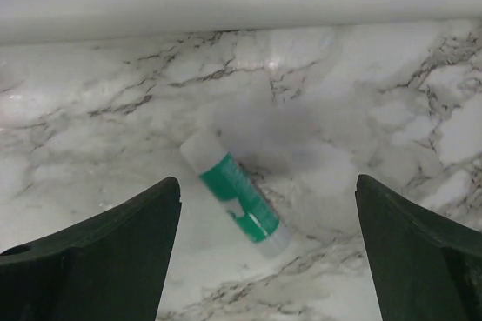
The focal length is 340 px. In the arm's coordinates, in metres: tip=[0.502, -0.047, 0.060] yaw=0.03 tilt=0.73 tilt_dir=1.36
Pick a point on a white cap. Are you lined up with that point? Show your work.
White cap: pixel (202, 150)
Spot straight below the gripper: (255, 162)
Gap right in the picture ≈ -0.028 m
Gap up in the picture ≈ 0.011 m
Picture right, in the arm's axes = (cos(yaw), sin(yaw)) = (cos(0.03), sin(0.03)) = (1.000, 0.030)
Picture up, in the arm's axes = (-sin(yaw), cos(yaw)) = (-0.030, 1.000)
Move = gap right · picture right + gap up · picture up = -0.028 · (1.000, 0.030) + 0.011 · (-0.030, 1.000) = (-0.028, 0.010) m
Target = tip + move = (0.502, -0.047) + (-0.028, 0.010) = (0.474, -0.037) m
Distance to move = √((-0.028)² + 0.010²) = 0.030 m
Lined up (within 0.02 m)? 0.030 ≥ 0.02, so no
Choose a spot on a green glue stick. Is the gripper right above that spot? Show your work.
Green glue stick: pixel (215, 166)
Spot straight below the gripper: (255, 162)
Gap right in the picture ≈ -0.022 m
Gap up in the picture ≈ 0.004 m
Picture right, in the arm's axes = (cos(yaw), sin(yaw)) = (cos(0.03), sin(0.03)) = (1.000, 0.030)
Picture up, in the arm's axes = (-sin(yaw), cos(yaw)) = (-0.030, 1.000)
Move = gap right · picture right + gap up · picture up = -0.022 · (1.000, 0.030) + 0.004 · (-0.030, 1.000) = (-0.022, 0.003) m
Target = tip + move = (0.502, -0.047) + (-0.022, 0.003) = (0.480, -0.044) m
Distance to move = √((-0.022)² + 0.003²) = 0.022 m
Lined up (within 0.02 m)? 0.022 ≥ 0.02, so no
